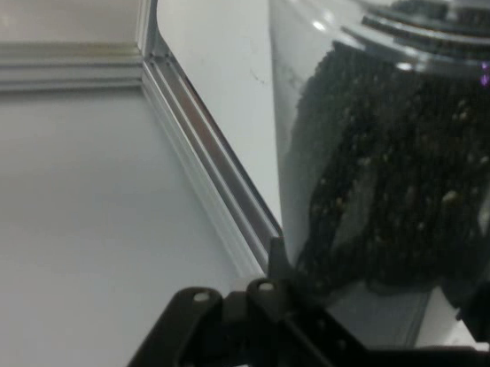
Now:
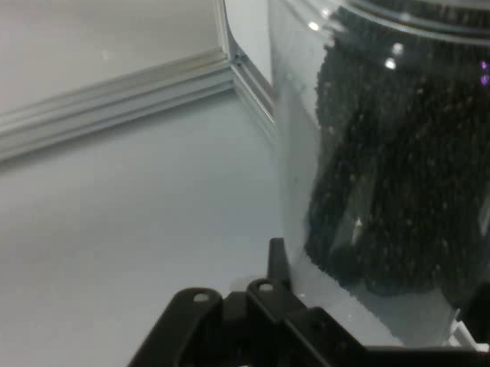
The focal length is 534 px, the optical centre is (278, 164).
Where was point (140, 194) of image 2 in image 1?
[17, 166]
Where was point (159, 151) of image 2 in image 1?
[47, 128]
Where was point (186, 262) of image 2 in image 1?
[56, 244]
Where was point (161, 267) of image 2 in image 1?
[27, 245]
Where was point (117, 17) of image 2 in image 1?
out of view
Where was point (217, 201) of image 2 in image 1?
[103, 190]
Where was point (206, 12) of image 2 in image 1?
[124, 9]
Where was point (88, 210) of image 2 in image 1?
out of view
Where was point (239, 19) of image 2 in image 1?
[171, 12]
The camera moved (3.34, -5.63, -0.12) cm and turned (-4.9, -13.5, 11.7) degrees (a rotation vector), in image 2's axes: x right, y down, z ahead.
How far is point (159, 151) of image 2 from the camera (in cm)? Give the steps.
Same point in image 1: (47, 128)
Lens distortion: small
Corrected for the turn = (47, 128) rotated by (4.9, 13.5, -11.7) degrees = (177, 118)
Parallax in y = 118 - 151 = -33 px
Pixels from centre = 118 - 164 = -46 px
Depth = (focal length · move down - pixels from centre · move ahead) / parallax = (534 · (-5.63) - (-46) · (-0.12)) / (-33) = (-3006.42 - 5.52) / (-33) = -3011.94 / (-33) = 91.3 cm
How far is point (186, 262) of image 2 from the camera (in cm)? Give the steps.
Same point in image 1: (56, 244)
Lens distortion: small
Corrected for the turn = (56, 244) rotated by (4.9, 13.5, -11.7) degrees = (208, 222)
Parallax in y = 222 - 262 = -40 px
Pixels from centre = 222 - 164 = 58 px
Depth = (focal length · move down - pixels from centre · move ahead) / parallax = (534 · (-5.63) - 58 · (-0.12)) / (-40) = (-3006.42 - (-6.96)) / (-40) = -2999.46 / (-40) = 75.0 cm
